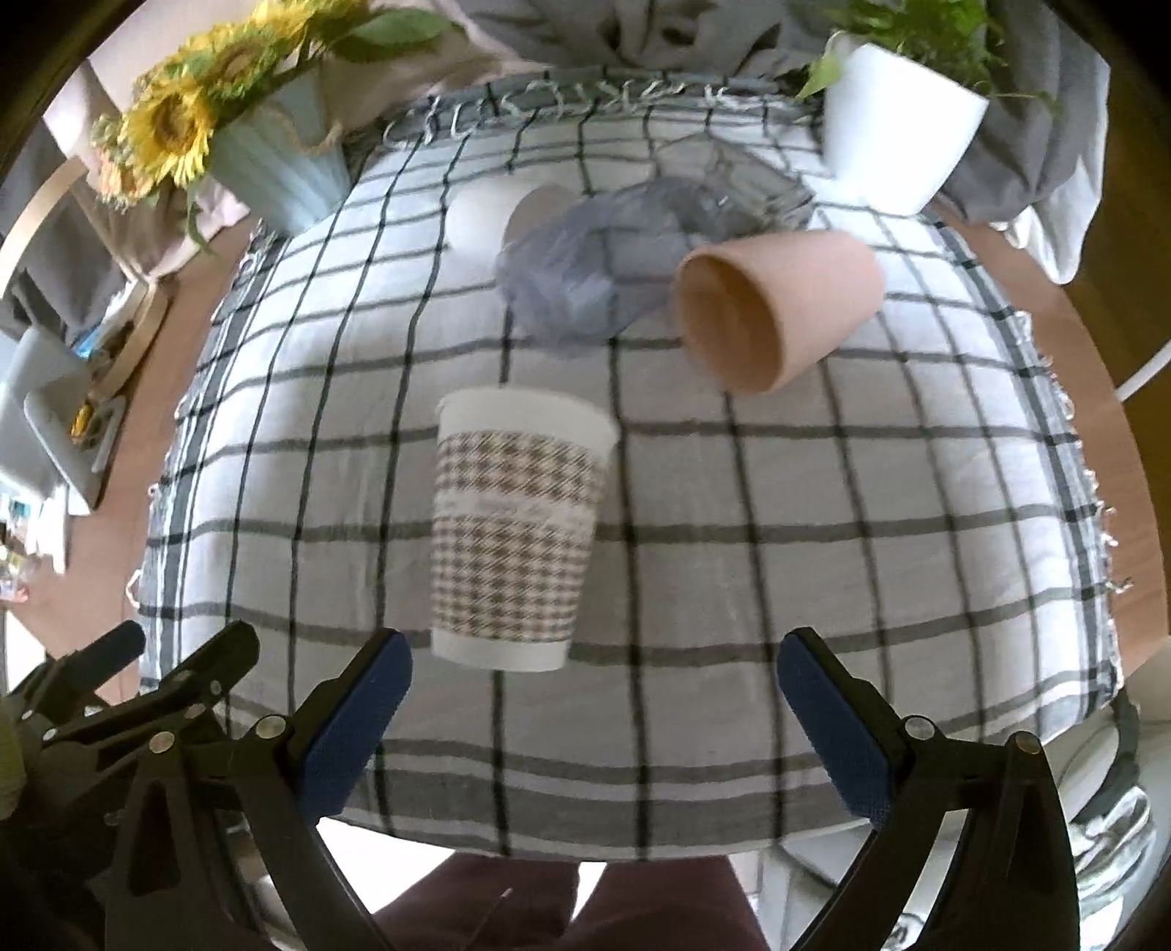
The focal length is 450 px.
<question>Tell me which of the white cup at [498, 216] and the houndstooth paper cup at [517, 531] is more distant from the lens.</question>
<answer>Of the white cup at [498, 216] and the houndstooth paper cup at [517, 531], the camera is farther from the white cup.</answer>
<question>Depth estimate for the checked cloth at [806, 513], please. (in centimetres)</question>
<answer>The checked cloth at [806, 513] has a depth from the camera of 19.2 cm.</answer>
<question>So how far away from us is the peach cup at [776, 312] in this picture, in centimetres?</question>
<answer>In this image, the depth of the peach cup at [776, 312] is roughly 15.3 cm.</answer>
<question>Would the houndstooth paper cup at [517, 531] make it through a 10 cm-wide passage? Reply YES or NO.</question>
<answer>YES</answer>
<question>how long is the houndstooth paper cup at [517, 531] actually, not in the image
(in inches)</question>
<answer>Physically, the houndstooth paper cup at [517, 531] is about 3.8 in in length.</answer>
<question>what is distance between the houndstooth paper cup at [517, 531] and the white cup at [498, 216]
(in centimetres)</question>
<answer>The distance from the houndstooth paper cup at [517, 531] to the white cup at [498, 216] is 16.7 cm.</answer>
